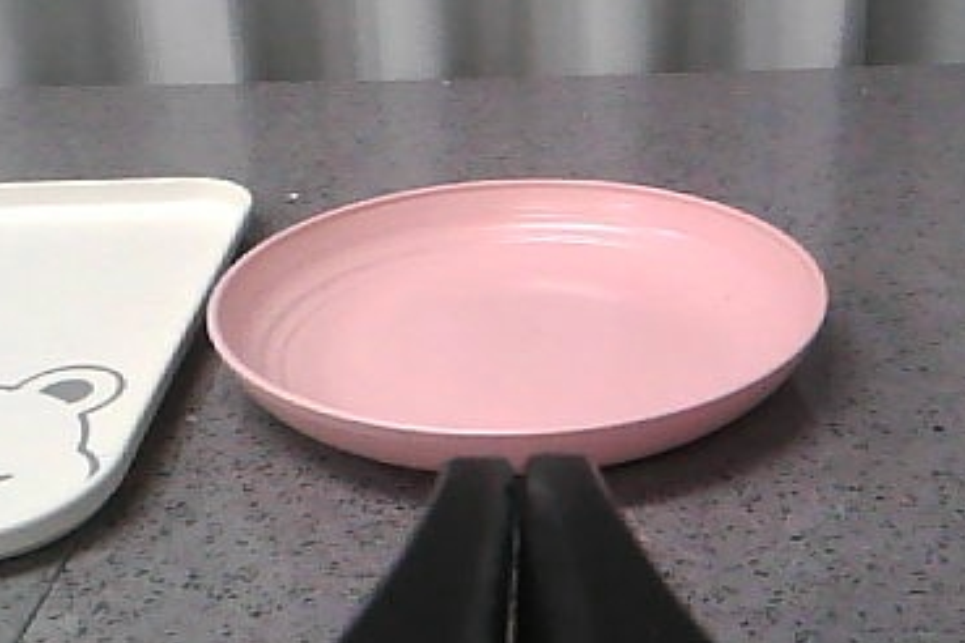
**Question:** how far do I still have to push forward to be even with the pink plate
**Answer:** 0.293 metres.

**Question:** Can you see if the pink plate is left of the fingertips? Reply YES or NO.
**Answer:** NO.

